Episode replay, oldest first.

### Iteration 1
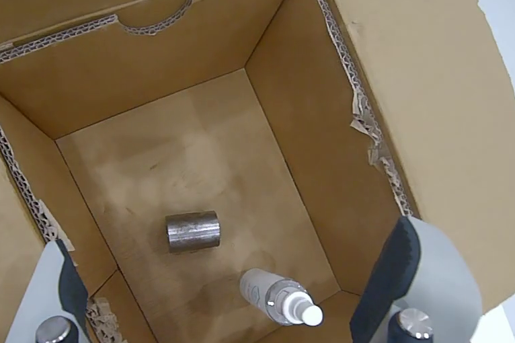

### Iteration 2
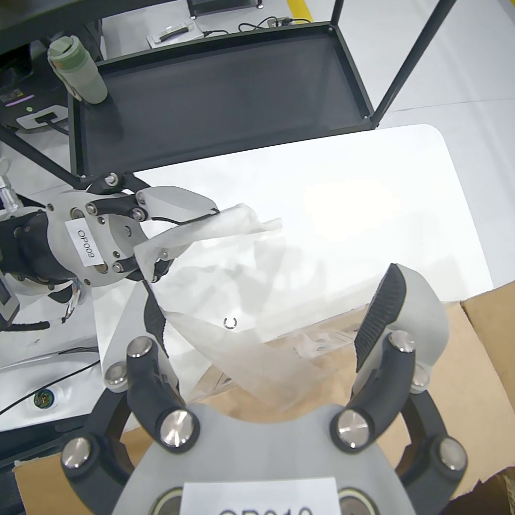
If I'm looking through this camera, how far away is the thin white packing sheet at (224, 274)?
0.342 meters

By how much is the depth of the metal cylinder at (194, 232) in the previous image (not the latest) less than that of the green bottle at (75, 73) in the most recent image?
0.174 meters

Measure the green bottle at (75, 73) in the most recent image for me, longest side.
0.154 meters

